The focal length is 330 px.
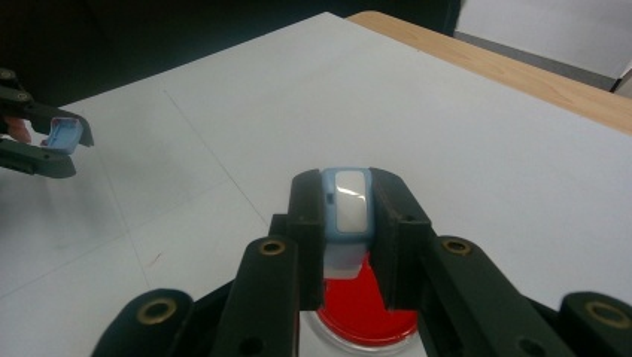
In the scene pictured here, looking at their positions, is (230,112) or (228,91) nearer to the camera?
(230,112)

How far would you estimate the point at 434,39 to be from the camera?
0.478m

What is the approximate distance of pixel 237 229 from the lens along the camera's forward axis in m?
0.250

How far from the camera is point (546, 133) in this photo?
29.3 centimetres

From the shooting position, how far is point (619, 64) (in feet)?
4.066

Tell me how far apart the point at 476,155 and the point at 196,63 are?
14.64 inches

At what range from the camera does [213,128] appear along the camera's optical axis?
1.117 ft

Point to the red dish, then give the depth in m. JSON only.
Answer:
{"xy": [361, 313], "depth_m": 0.186}

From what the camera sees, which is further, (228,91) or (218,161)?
(228,91)

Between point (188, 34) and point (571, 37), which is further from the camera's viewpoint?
point (571, 37)

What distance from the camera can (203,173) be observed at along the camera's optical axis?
296 mm

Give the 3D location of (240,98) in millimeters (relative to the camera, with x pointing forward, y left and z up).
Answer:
(374, 86, 92)

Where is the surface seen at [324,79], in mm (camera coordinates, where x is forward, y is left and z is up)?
(390, -11, 119)

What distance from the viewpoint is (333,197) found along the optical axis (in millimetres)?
90

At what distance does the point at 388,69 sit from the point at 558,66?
4.663 feet

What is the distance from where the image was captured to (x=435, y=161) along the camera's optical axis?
0.281 metres

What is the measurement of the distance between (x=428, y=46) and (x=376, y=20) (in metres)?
0.127

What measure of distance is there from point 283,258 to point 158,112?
0.362m
